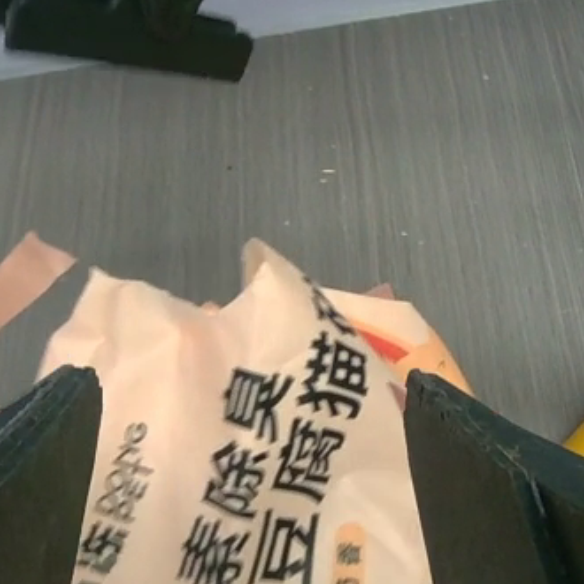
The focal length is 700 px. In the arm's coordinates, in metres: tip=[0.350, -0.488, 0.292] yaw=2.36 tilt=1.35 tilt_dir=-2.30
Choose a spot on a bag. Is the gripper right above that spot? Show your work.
Bag: pixel (252, 579)
Spot straight below the gripper: (330, 488)
Gap right in the picture ≈ -0.026 m
Gap up in the picture ≈ -0.030 m
Picture right, in the arm's axes = (cos(yaw), sin(yaw)) = (cos(2.36), sin(2.36)) = (-0.710, 0.704)
Picture up, in the arm's axes = (-sin(yaw), cos(yaw)) = (-0.704, -0.710)
Move = gap right × picture right + gap up × picture up = -0.026 × (-0.710, 0.704) + (-0.030) × (-0.704, -0.710) = (0.040, 0.003) m
New position = tip + move = (0.350, -0.488) + (0.040, 0.003) = (0.390, -0.485) m
Length of the move = √(0.040² + 0.003²) = 0.040 m
Lined up (within 0.02 m)? 0.040 ≥ 0.02, so no
